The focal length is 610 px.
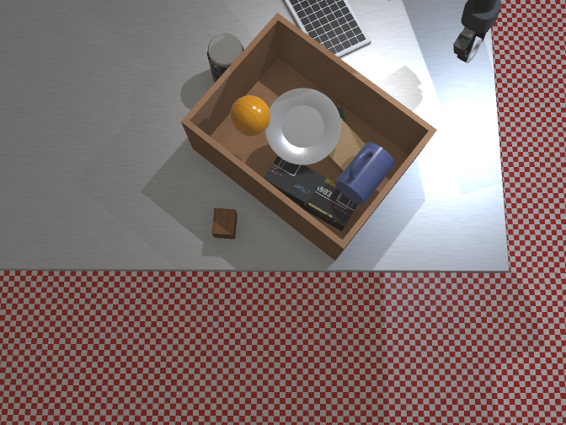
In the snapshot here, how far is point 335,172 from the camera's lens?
1338mm

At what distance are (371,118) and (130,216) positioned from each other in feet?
1.855

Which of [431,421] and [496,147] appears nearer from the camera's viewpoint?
[496,147]

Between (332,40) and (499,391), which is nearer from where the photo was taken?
(332,40)

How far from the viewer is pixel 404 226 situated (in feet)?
4.321

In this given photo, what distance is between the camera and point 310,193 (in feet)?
4.133

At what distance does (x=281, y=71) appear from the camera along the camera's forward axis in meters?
1.387

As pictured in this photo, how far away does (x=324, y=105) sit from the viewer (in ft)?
4.038

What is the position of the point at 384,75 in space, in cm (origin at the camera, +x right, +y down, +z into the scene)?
(23.2, -31.3, 139.0)

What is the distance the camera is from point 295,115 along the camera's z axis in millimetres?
1241

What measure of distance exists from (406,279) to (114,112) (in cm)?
114.5

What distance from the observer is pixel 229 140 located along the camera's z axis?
4.434 ft

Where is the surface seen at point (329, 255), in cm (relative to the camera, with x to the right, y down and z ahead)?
(9.9, 9.0, 128.7)

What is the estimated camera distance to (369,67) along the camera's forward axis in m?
1.394

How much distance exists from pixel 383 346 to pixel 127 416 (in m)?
0.860

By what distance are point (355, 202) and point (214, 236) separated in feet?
1.002

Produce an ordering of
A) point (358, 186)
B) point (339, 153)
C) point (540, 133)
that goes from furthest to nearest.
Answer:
point (540, 133)
point (339, 153)
point (358, 186)
